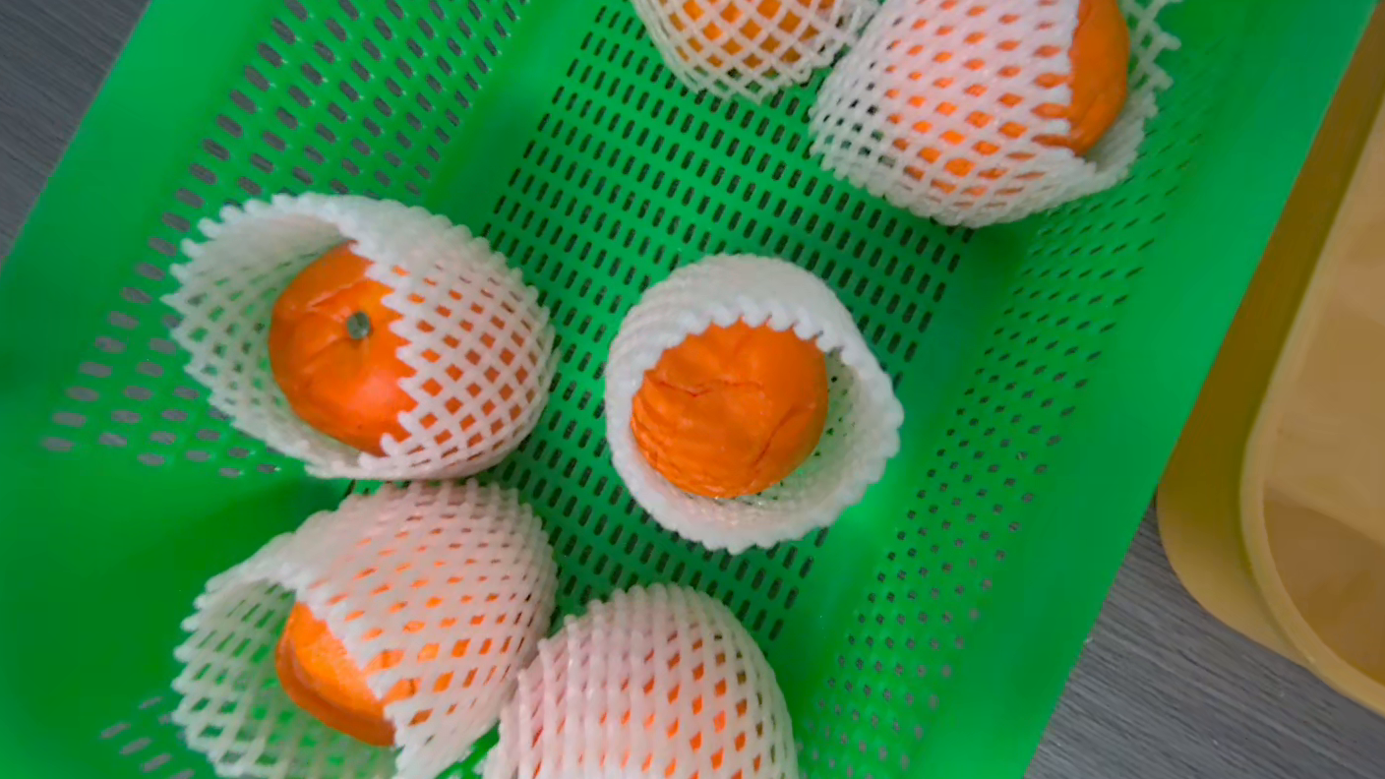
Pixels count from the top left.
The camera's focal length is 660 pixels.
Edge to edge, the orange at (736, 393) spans 2.0in.
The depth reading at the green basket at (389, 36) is 8.2in.
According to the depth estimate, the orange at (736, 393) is 6.8in from the camera.
